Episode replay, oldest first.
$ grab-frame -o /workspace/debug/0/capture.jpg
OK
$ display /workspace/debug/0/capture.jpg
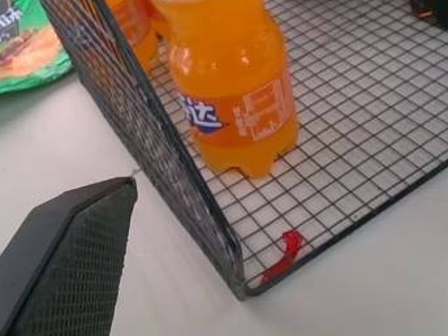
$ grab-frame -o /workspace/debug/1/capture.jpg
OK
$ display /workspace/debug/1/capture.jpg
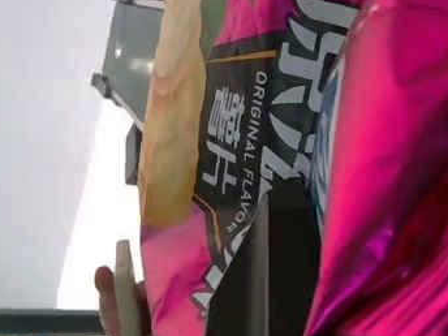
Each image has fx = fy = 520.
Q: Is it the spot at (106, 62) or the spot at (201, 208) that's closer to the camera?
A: spot at (201, 208)
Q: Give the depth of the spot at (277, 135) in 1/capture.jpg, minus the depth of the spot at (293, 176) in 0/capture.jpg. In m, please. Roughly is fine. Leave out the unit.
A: -0.20
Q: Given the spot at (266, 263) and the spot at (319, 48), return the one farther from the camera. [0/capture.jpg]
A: spot at (319, 48)
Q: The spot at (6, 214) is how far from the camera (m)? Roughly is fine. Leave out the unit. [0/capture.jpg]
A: 0.34
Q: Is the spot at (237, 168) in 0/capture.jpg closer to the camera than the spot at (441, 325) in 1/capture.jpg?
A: Nope
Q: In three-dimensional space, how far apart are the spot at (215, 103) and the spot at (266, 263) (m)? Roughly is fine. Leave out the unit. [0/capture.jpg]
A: 0.09
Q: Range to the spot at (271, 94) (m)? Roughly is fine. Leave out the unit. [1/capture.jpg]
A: 0.10
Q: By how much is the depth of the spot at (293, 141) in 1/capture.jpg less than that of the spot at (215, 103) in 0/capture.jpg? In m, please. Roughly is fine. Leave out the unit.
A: 0.17
